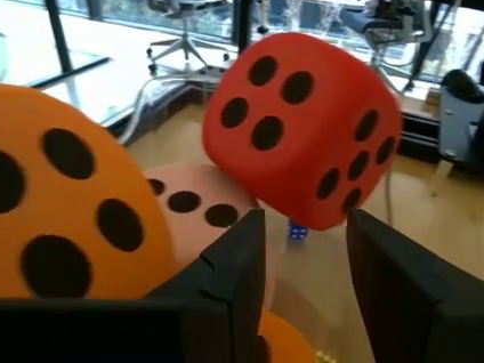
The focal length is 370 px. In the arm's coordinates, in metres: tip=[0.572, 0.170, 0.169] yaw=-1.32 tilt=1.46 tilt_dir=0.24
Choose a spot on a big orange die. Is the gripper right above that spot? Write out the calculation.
Big orange die: pixel (24, 203)
Where the gripper would land: (282, 343)
Error right in the image ~ -0.069 m
Error up in the image ~ -0.016 m (measured parallel to the ground, though from here the point appears above the landing spot)
Image right, in the arm's axes = (cos(yaw), sin(yaw)) = (cos(-1.32), sin(-1.32)) = (0.248, -0.969)
Image up, in the arm's axes = (-sin(yaw), cos(yaw)) = (0.969, 0.248)
Move = error right * image right + error up * image up = -0.069 * (0.248, -0.969) + (-0.016) * (0.969, 0.248) = (-0.033, 0.063) m
Goal = tip + move = (0.572, 0.170) + (-0.033, 0.063) = (0.539, 0.233) m
Distance to move = sqrt((-0.033)**2 + 0.063**2) = 0.071 m
Lined up (within 0.02 m)? 0.071 >= 0.02, so no
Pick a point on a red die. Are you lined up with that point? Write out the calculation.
Red die: pixel (300, 123)
Where the gripper would land: (282, 343)
Error right in the image ~ 0.004 m
Error up in the image ~ 0.066 m
Image right, in the arm's axes = (cos(yaw), sin(yaw)) = (cos(-1.32), sin(-1.32)) = (0.248, -0.969)
Image up, in the arm's axes = (-sin(yaw), cos(yaw)) = (0.969, 0.248)
Move = error right * image right + error up * image up = 0.004 * (0.248, -0.969) + 0.066 * (0.969, 0.248) = (0.065, 0.012) m
Goal = tip + move = (0.572, 0.170) + (0.065, 0.012) = (0.637, 0.182) m
Distance to move = sqrt(0.065**2 + 0.012**2) = 0.066 m
Lined up (within 0.02 m)? 0.066 >= 0.02, so no
